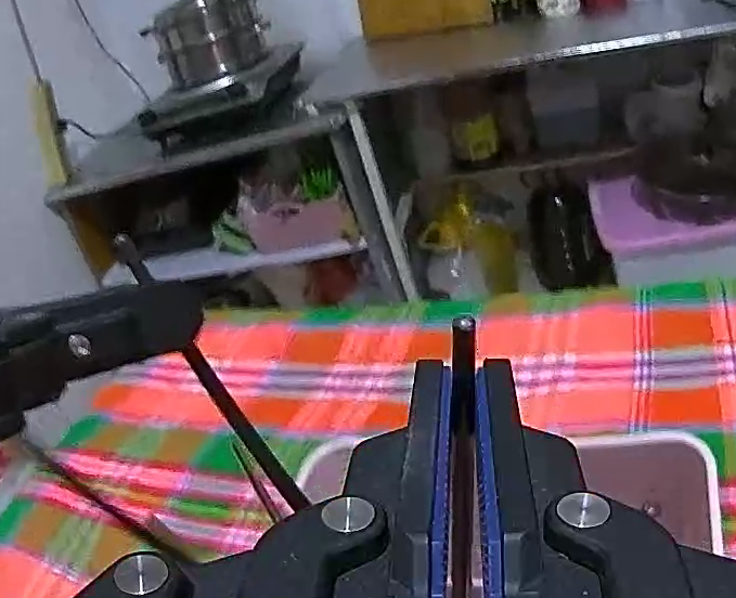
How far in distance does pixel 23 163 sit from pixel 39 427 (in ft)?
1.989

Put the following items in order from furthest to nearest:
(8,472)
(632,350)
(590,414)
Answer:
(8,472)
(632,350)
(590,414)

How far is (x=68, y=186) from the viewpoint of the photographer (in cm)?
139.7

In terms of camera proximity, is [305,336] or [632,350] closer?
[632,350]

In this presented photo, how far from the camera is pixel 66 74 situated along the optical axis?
1.444 metres

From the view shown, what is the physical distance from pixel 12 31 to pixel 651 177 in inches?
57.19

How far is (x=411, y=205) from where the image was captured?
60.62 inches

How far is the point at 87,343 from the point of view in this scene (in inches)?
5.64

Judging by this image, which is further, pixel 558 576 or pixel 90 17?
pixel 90 17

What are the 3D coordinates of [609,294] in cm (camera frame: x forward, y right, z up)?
(51.1, 19.3, 0.1)

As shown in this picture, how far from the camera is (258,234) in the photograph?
138.1 centimetres

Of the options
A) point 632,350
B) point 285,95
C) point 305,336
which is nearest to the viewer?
point 632,350

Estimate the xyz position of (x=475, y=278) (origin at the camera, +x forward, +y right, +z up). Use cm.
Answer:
(158.5, 25.6, 4.7)

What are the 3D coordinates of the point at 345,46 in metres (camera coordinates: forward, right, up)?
(1.547, -0.065, 0.612)

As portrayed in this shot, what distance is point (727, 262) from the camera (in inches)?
47.17

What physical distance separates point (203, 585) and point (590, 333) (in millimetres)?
442

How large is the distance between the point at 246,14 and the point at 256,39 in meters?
0.060

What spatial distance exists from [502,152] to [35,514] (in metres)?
1.317

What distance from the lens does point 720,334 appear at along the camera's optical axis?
0.433 metres

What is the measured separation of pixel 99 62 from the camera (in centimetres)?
156.1

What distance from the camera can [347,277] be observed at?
1.602 meters

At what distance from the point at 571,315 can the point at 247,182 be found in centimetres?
102.4

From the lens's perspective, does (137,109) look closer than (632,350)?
No
